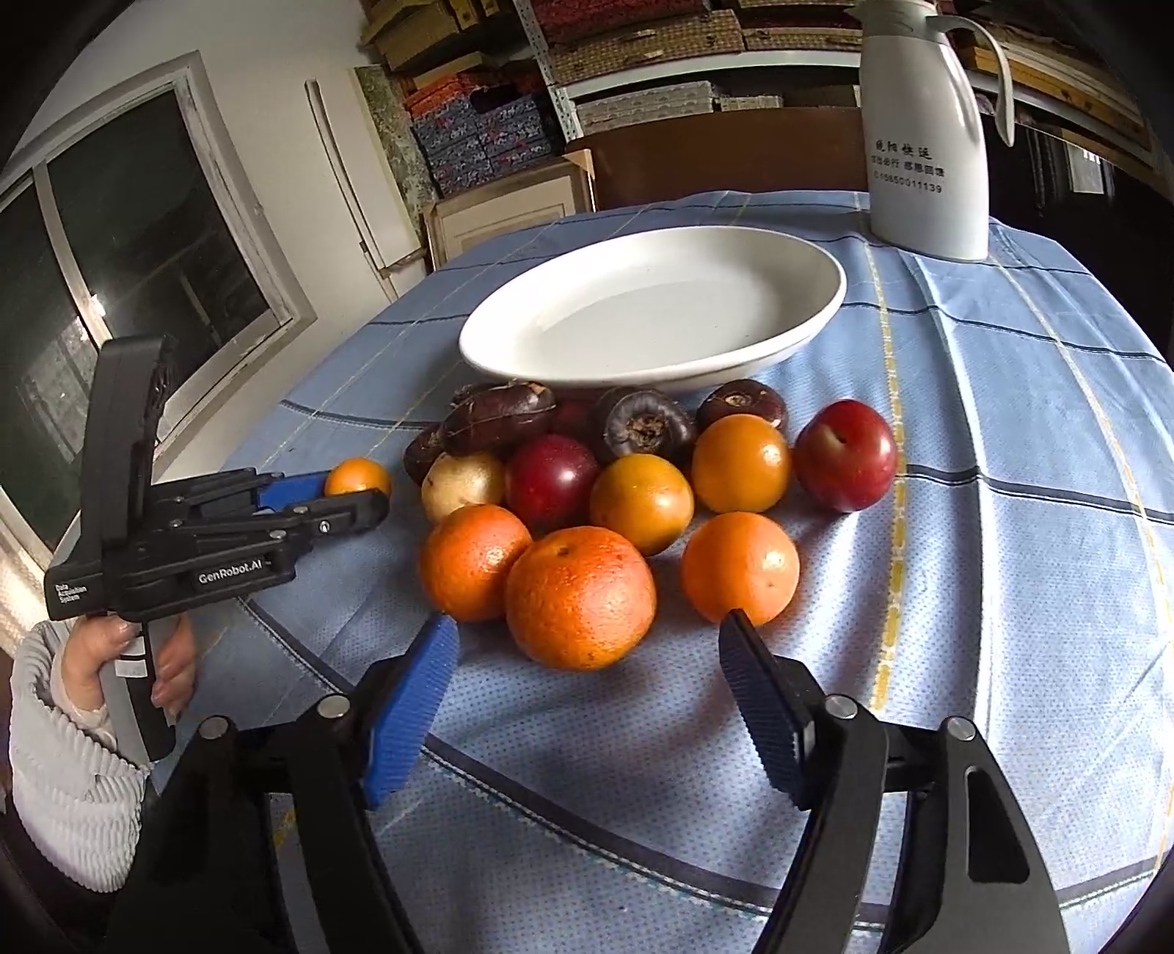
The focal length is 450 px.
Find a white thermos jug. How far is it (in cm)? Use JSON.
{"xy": [927, 216], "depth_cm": 26.9}
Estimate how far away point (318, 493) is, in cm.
21.7
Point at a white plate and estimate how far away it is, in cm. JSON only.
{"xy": [698, 306], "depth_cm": 28.9}
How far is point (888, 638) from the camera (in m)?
0.115
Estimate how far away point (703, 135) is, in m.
0.873
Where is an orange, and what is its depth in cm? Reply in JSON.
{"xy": [580, 594], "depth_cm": 12.0}
